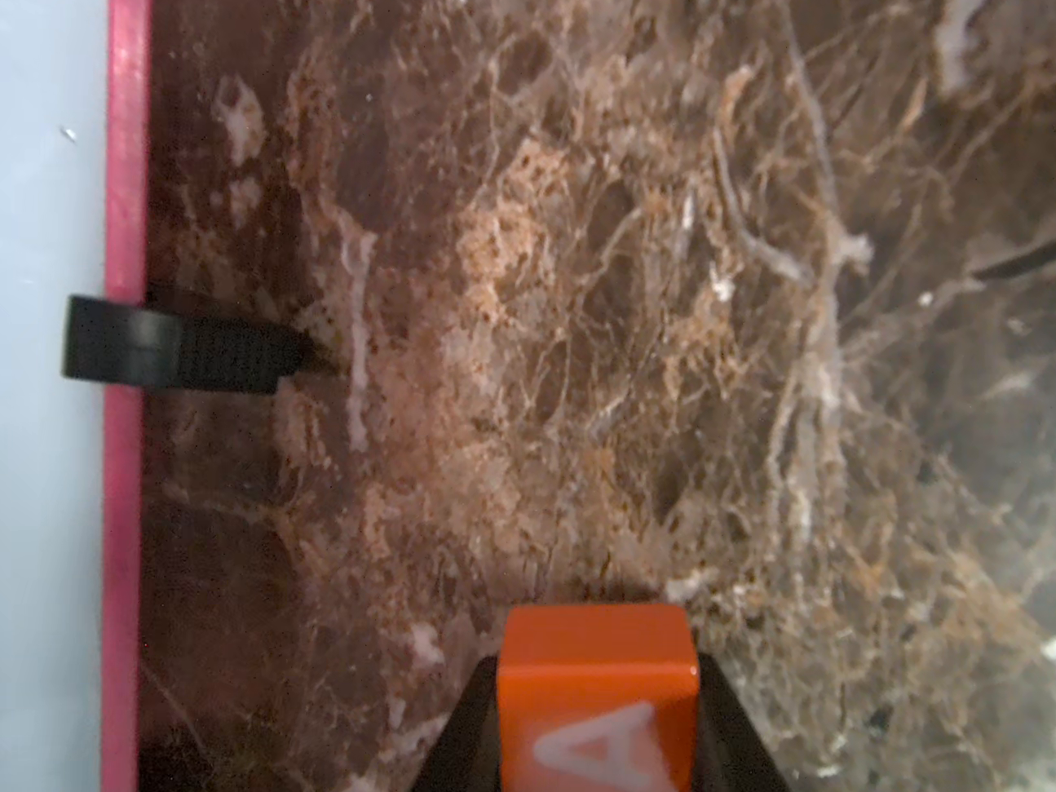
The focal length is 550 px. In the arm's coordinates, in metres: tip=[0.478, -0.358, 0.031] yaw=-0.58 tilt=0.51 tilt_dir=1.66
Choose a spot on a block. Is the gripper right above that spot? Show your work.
Block: at (598, 665)
Going straight down, the gripper lands at: (598, 686)
Gap right in the image ≈ 0.005 m
Gap up in the image ≈ 0.011 m
Image right, in the arm's axes = (cos(yaw), sin(yaw)) = (cos(-0.58), sin(-0.58)) = (0.836, -0.548)
Image up, in the arm's axes = (-sin(yaw), cos(yaw)) = (0.548, 0.836)
Move = gap right × image right + gap up × image up = 0.005 × (0.836, -0.548) + 0.011 × (0.548, 0.836) = (0.010, 0.006) m
New position = tip + move = (0.478, -0.358) + (0.010, 0.006) = (0.488, -0.352) m
Length of the move = √(0.010² + 0.006²) = 0.012 m
Lined up (within 0.02 m)? 0.012 < 0.02, so yes
